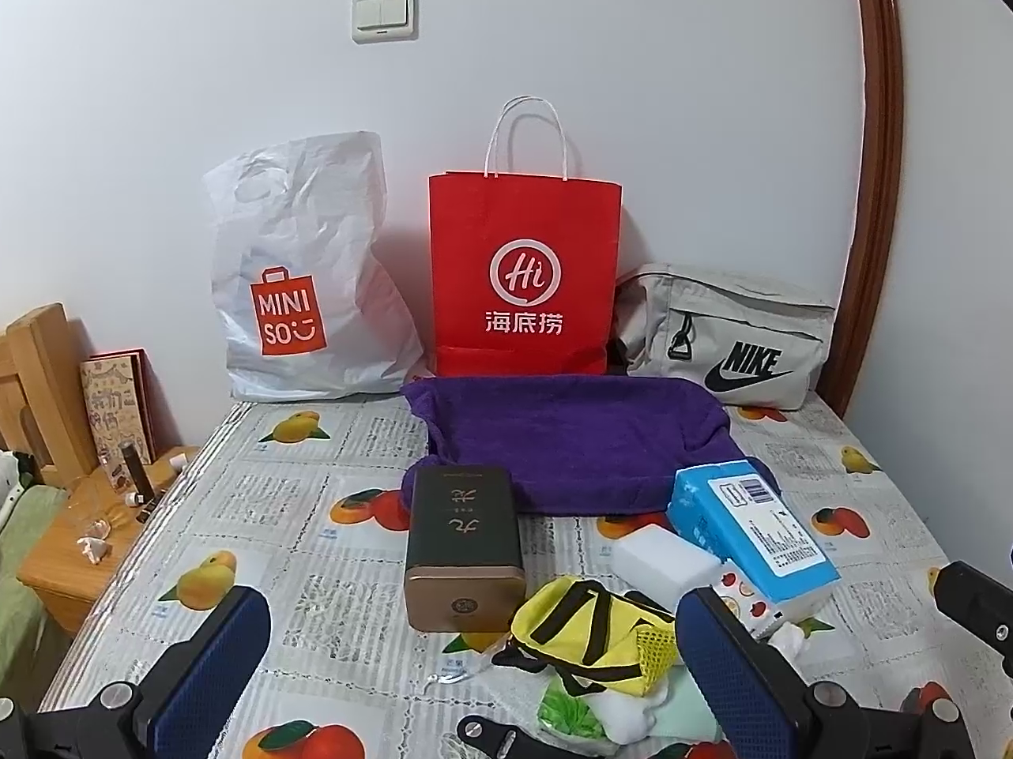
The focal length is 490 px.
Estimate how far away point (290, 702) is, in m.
0.28
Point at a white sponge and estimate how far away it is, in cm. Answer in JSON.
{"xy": [659, 558], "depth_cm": 34.0}
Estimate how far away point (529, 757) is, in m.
0.26
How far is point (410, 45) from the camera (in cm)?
48.2
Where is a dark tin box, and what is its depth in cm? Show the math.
Location: (463, 547)
Edge pixels: (407, 547), (521, 552)
Size in the image = sqrt((521 - 407)**2 + (552 - 547)**2) = 114 px
Real size ~ 7.7 cm
Distance = focal length * real size / size in the image = 490 * 7.7 / 114 = 33.1 cm
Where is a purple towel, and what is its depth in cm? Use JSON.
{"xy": [572, 441], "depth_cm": 53.5}
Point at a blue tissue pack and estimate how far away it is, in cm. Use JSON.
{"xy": [751, 528], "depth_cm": 34.1}
